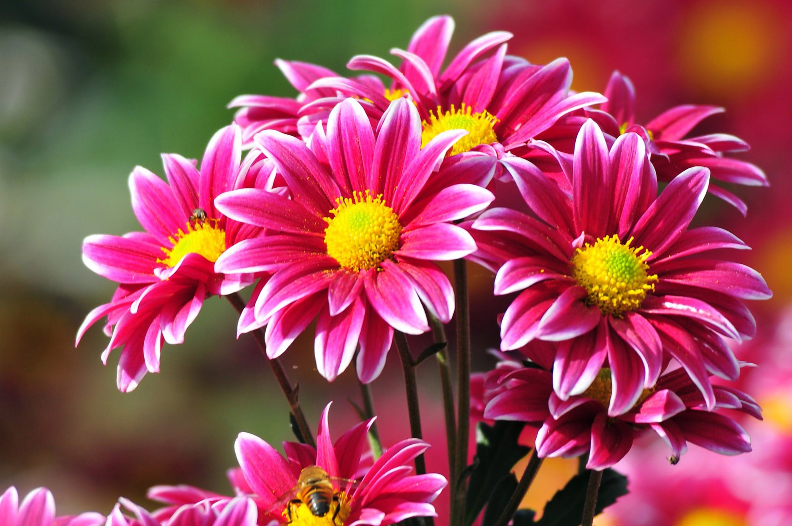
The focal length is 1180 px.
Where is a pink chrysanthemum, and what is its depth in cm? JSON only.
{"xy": [619, 272], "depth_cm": 19.6}
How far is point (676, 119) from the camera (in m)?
0.26
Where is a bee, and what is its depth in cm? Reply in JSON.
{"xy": [314, 493], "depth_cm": 19.3}
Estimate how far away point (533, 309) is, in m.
0.19
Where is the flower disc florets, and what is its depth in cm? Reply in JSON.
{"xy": [614, 274], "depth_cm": 19.6}
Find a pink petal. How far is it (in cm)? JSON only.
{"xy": [591, 180], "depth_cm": 20.0}
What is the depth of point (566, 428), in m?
0.19
